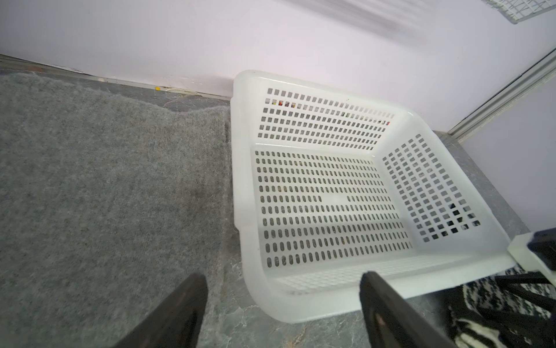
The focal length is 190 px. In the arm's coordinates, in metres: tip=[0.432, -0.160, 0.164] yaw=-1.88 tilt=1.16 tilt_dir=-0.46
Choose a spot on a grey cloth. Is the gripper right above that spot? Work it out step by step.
Grey cloth: pixel (114, 168)
Spot straight below the gripper: (258, 294)
Offset right in the image: about -0.145 m
Offset up in the image: about 0.108 m
Image right, in the arm's axes = (cos(yaw), sin(yaw)) = (cos(-1.88), sin(-1.88)) = (-0.304, -0.953)
Image up, in the arm's axes = (-sin(yaw), cos(yaw)) = (0.953, -0.304)
Move = offset right * image right + offset up * image up = -0.145 * (-0.304, -0.953) + 0.108 * (0.953, -0.304) = (0.147, 0.105) m
Target = tip + move = (0.432, -0.160) + (0.147, 0.105) = (0.579, -0.055) m
Distance to move = sqrt(0.147^2 + 0.105^2) = 0.181 m
Lined up (within 0.02 m)? 0.181 >= 0.02, so no
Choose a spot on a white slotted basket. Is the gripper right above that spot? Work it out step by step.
White slotted basket: pixel (356, 196)
Spot straight below the gripper: (258, 294)
Offset right in the image: about 0.192 m
Offset up in the image: about 0.162 m
Image right, in the arm's axes = (cos(yaw), sin(yaw)) = (cos(-1.88), sin(-1.88)) = (-0.304, -0.953)
Image up, in the arm's axes = (-sin(yaw), cos(yaw)) = (0.953, -0.304)
Move = offset right * image right + offset up * image up = 0.192 * (-0.304, -0.953) + 0.162 * (0.953, -0.304) = (0.096, -0.232) m
Target = tip + move = (0.432, -0.160) + (0.096, -0.232) = (0.528, -0.392) m
Distance to move = sqrt(0.096^2 + (-0.232)^2) = 0.251 m
Lined up (within 0.02 m)? 0.251 >= 0.02, so no
